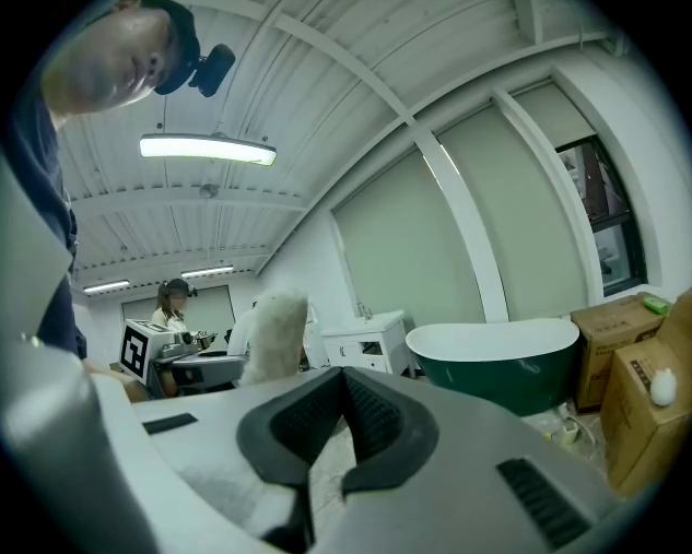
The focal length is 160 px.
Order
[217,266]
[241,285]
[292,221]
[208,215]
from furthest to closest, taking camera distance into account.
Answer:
[241,285] > [217,266] > [292,221] > [208,215]

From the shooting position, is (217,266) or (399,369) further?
(217,266)

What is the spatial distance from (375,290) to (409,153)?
1715mm

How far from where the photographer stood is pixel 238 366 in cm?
15.2

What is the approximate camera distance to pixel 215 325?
382.1 centimetres

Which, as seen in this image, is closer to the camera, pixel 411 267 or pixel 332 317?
pixel 411 267

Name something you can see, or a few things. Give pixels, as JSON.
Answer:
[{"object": "bathtub", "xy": [500, 358]}]

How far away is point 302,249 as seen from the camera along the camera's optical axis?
294.1 cm

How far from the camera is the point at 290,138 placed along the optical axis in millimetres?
1363

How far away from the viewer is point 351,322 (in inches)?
83.60

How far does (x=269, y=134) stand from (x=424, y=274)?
213.8 centimetres

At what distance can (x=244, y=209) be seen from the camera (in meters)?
2.176

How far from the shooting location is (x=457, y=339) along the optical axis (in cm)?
123.5

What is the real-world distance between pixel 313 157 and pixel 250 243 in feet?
7.679

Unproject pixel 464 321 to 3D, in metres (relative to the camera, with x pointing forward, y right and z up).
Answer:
(1.411, 1.180, -0.445)

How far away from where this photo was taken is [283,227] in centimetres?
305.8

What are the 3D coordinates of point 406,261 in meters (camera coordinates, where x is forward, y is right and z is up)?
(1.794, 0.678, 0.174)

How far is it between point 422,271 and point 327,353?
4.909 feet
